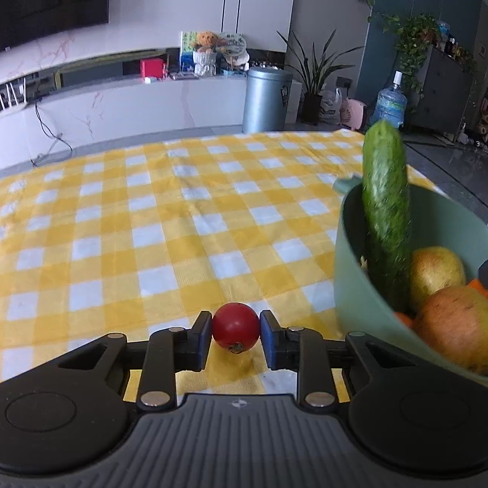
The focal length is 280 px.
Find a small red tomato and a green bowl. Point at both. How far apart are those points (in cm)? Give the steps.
Small red tomato: pixel (236, 325), depth ≈ 14.5 cm
Green bowl: pixel (349, 262), depth ≈ 14.6 cm
Offset in the image plane ≈ 7.0 cm
Depth offset = 14.6 − 14.5 = 0.1 cm
Straight-line distance = √(offset in the image plane² + depth offset²) = √(7.0² + 0.1²) = 7.0 cm
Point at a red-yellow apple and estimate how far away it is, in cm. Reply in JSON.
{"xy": [459, 330], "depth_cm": 11.1}
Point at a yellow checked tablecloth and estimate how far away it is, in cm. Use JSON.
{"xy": [124, 232], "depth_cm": 26.0}
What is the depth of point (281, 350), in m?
0.10
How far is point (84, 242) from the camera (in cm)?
24.5
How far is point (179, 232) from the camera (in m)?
0.27
